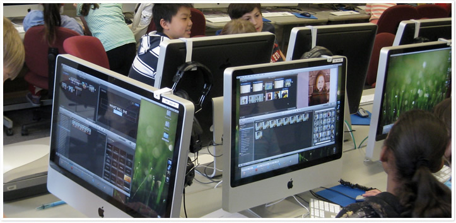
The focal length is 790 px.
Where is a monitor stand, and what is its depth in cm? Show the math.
Position in the image: (217, 141)
Edge pixels: (211, 177), (220, 96)
Apparent span = sqrt((220 - 211)^2 + (177 - 96)^2) = 81 px
Real span ≈ 29.6 cm
Depth = focal length * real span / apparent span = 790 * 29.6 / 81 = 288.7 cm
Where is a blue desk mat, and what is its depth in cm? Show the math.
Position in the image: (340, 196)
Edge pixels: (316, 193), (364, 192)
Apparent span = sqrt((364 - 316)^2 + (193 - 192)^2) = 48 px
Real span ≈ 17.3 cm
Depth = focal length * real span / apparent span = 790 * 17.3 / 48 = 284.7 cm
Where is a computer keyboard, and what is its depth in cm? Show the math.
Position in the image: (323, 209)
Edge pixels: (309, 207), (339, 210)
Apparent span = sqrt((339 - 309)^2 + (210 - 207)^2) = 30 px
Real span ≈ 10.5 cm
Depth = focal length * real span / apparent span = 790 * 10.5 / 30 = 276.5 cm
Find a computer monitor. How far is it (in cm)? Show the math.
Position in the image: (116, 144)
Edge pixels: (57, 57), (167, 216)
Apparent span = sqrt((167 - 57)^2 + (216 - 57)^2) = 193 px
Real span ≈ 58.9 cm
Depth = focal length * real span / apparent span = 790 * 58.9 / 193 = 241.1 cm
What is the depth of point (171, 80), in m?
2.87
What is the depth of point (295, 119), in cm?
268.3
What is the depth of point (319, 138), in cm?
276.8
